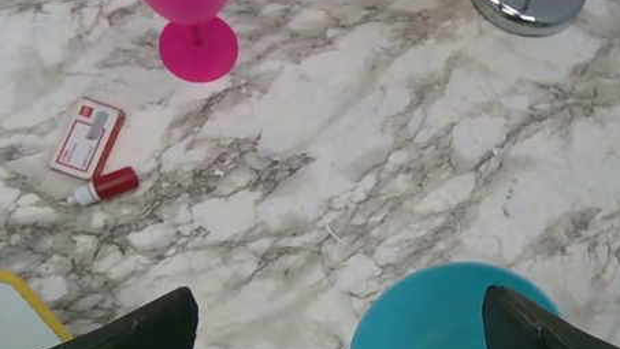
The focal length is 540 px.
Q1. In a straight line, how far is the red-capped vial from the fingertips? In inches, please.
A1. 15.1 inches

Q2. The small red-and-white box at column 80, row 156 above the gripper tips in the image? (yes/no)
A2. yes

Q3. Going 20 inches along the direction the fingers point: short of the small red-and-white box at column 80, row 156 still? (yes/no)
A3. no

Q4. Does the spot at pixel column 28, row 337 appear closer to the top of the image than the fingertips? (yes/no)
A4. no

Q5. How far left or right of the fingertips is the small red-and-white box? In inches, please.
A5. left: 9.4 inches

